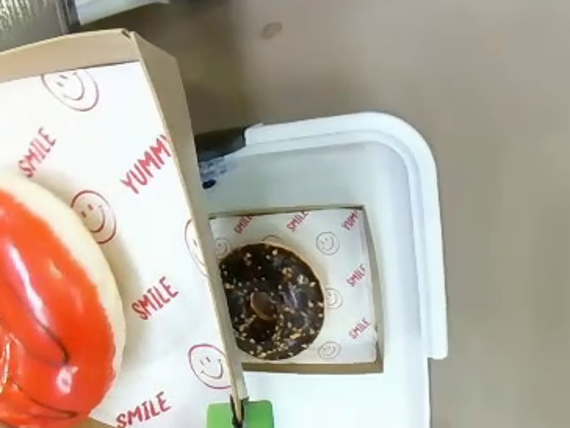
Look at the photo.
Looking at this photo, what's the depth of the red-glazed donut at (11,306)?
around 143 mm
How far away from the viewer does the point at (497,184) sit?
around 379 mm
Report the depth value at the point at (375,292).
around 413 mm
Distance of the point at (434,328) from the lens?
around 390 mm
Report the depth value at the point at (476,141).
around 376 mm
